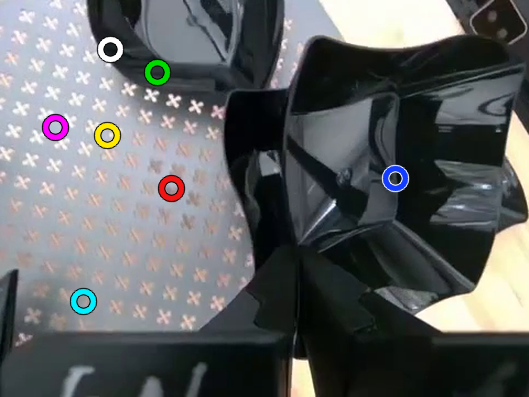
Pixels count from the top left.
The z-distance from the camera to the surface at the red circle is one hundred seventy-one millimetres.
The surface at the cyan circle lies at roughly one hundred sixty millimetres from the camera.
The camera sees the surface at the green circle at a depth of one hundred fifty-nine millimetres.
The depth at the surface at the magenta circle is one hundred seventy millimetres.
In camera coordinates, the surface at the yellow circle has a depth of one hundred seventy-one millimetres.
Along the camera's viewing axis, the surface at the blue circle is one hundred forty-two millimetres out.
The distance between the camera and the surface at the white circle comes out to one hundred fifty-five millimetres.
